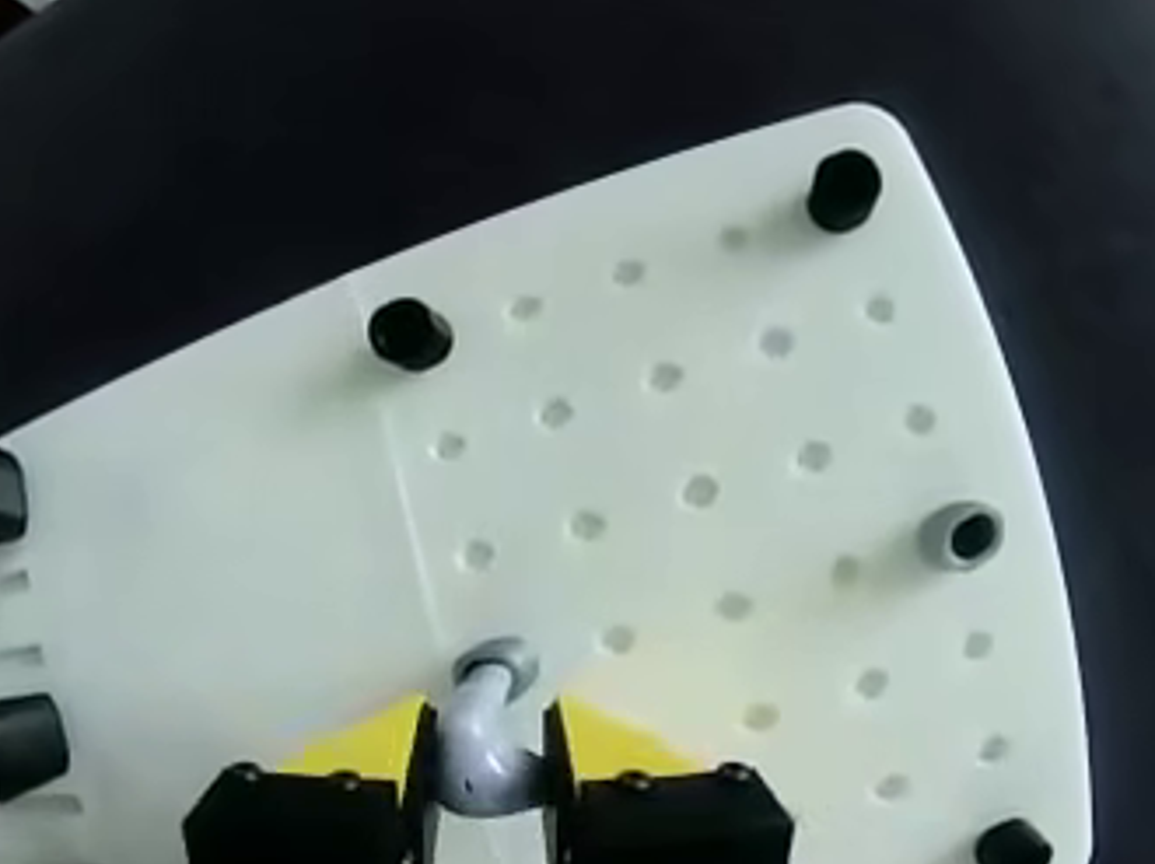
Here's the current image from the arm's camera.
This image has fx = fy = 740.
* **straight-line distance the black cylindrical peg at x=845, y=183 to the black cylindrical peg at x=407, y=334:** 8.2 centimeters
